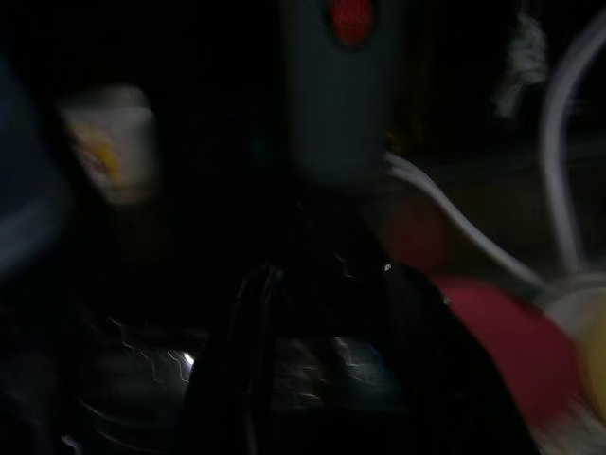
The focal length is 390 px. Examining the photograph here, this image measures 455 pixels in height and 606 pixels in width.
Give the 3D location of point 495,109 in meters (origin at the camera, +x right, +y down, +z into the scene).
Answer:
(0.241, -0.149, 0.489)

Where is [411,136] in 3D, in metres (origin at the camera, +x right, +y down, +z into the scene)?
(0.124, -0.107, 0.455)

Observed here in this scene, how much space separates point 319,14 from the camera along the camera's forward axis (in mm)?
316

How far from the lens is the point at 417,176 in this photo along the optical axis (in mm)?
439

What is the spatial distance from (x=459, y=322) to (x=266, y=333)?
0.136 ft

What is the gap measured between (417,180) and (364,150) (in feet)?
0.293

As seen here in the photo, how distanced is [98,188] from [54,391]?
295 mm

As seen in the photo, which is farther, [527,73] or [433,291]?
[527,73]

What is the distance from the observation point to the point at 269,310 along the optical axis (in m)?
0.087

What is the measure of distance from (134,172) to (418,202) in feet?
1.012

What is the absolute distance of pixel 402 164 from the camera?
1.442 feet

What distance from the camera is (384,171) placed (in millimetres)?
427

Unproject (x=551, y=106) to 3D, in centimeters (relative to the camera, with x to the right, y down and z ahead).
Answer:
(23.2, -11.3, 36.3)

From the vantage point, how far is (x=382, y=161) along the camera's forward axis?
414 mm

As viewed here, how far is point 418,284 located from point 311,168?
1.068 feet

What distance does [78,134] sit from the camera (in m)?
0.374

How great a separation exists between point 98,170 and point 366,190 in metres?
0.279

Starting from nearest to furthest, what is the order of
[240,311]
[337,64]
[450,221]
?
[240,311] < [337,64] < [450,221]

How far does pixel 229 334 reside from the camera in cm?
7.8

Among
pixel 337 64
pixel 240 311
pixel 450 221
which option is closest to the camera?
pixel 240 311

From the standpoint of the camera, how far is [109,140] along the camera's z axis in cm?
37.3

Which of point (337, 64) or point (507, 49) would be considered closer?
point (337, 64)
